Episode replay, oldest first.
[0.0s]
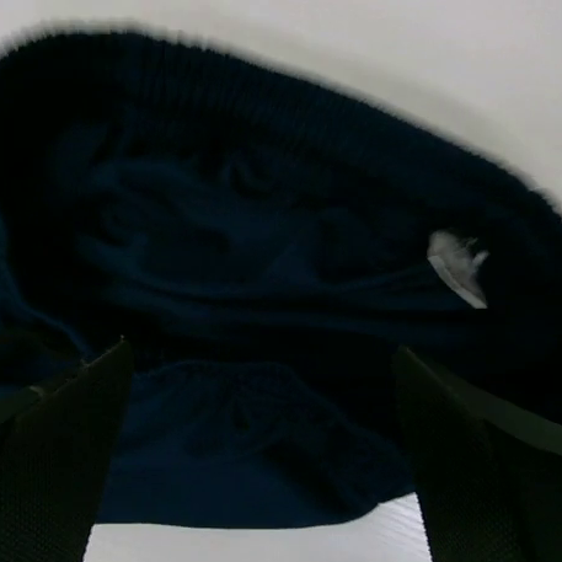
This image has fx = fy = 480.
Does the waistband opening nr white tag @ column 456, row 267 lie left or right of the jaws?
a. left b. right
b.
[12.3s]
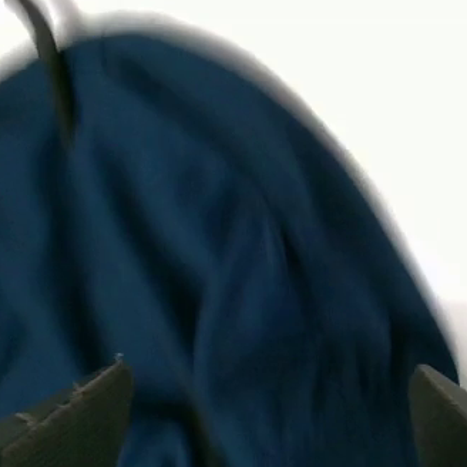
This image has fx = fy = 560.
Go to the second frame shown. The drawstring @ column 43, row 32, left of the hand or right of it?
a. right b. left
b.
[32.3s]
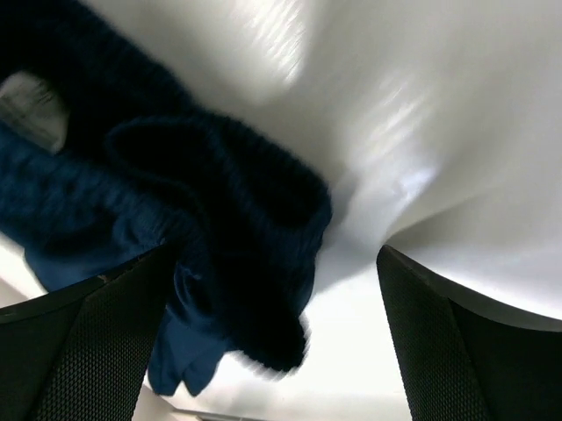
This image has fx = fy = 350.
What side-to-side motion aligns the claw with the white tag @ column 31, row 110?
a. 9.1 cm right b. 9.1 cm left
b.
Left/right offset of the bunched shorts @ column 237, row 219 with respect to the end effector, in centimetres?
1.5 cm left
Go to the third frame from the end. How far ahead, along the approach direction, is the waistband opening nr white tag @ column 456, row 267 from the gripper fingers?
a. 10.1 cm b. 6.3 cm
b.
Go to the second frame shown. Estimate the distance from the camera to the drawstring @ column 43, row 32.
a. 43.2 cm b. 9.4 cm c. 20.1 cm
c.
